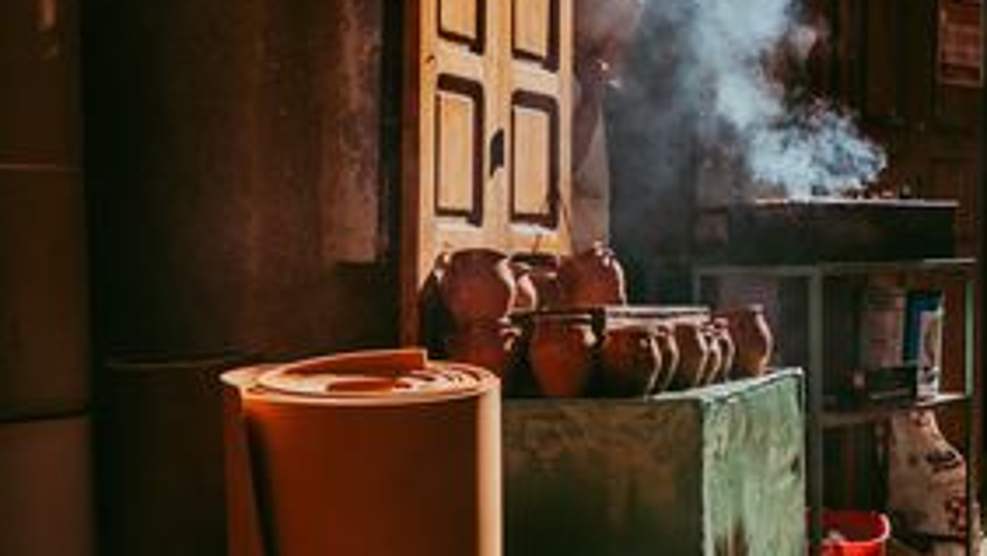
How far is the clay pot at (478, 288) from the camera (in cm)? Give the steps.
Edge pixels: (478, 248), (478, 326)
Real span ~ 19.9 cm
Apparent span = 326 - 248 = 78 px
Focal length ~ 1880 px
Depth = focal length * real span / apparent span = 1880 * 19.9 / 78 = 479.6 cm
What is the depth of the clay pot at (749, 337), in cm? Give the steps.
Edge pixels: (745, 305), (757, 378)
Real span ~ 20.0 cm
Apparent span = sqrt((757 - 745)**2 + (378 - 305)**2) = 74 px
Depth = focal length * real span / apparent span = 1880 * 20.0 / 74 = 508.1 cm
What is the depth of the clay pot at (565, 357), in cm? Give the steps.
Edge pixels: (561, 314), (561, 399)
Real span ~ 20.2 cm
Apparent span = 399 - 314 = 85 px
Depth = focal length * real span / apparent span = 1880 * 20.2 / 85 = 446.8 cm
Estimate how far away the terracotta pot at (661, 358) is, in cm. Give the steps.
Edge pixels: (664, 319), (663, 393)
Real span ~ 17.6 cm
Apparent span = sqrt((664 - 663)**2 + (393 - 319)**2) = 74 px
Depth = focal length * real span / apparent span = 1880 * 17.6 / 74 = 447.1 cm
